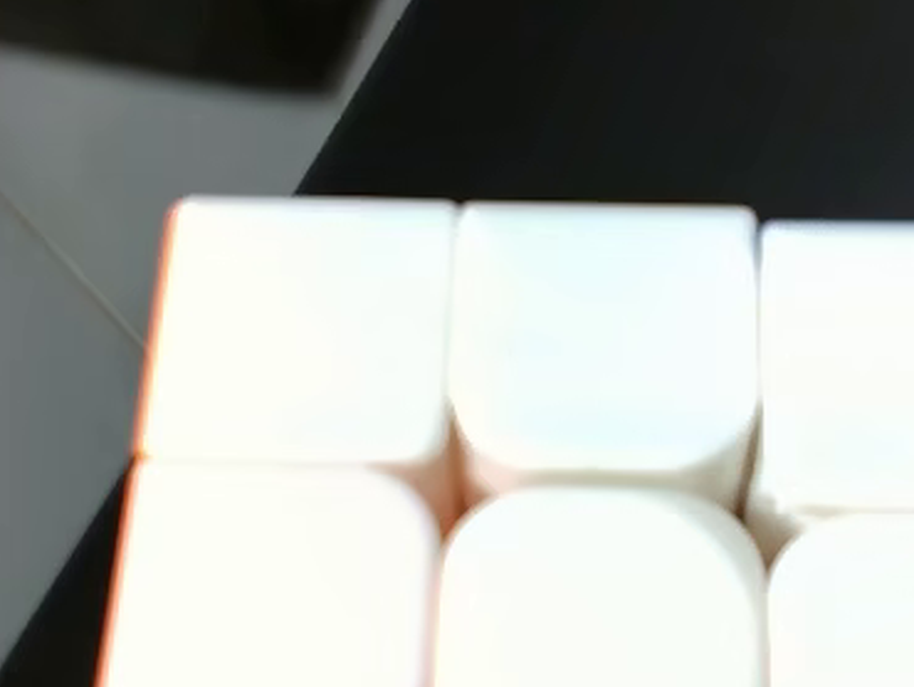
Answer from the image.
The real-world width of the cube at 603,362 is close to 1.8 cm.
